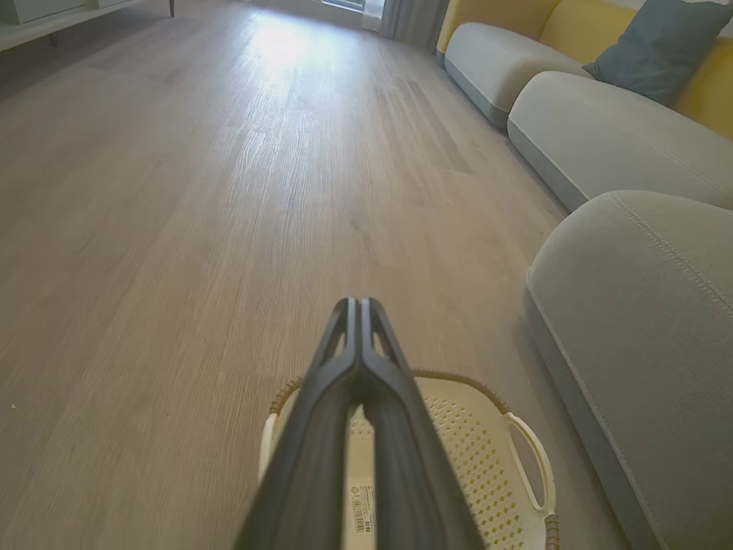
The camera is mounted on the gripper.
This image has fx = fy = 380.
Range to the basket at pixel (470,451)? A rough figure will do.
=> about 0.51 m
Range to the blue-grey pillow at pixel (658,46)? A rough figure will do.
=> about 1.45 m
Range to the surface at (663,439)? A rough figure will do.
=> about 0.43 m
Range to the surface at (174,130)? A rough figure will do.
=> about 1.11 m
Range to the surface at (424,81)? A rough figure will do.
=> about 2.26 m
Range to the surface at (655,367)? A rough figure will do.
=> about 0.46 m
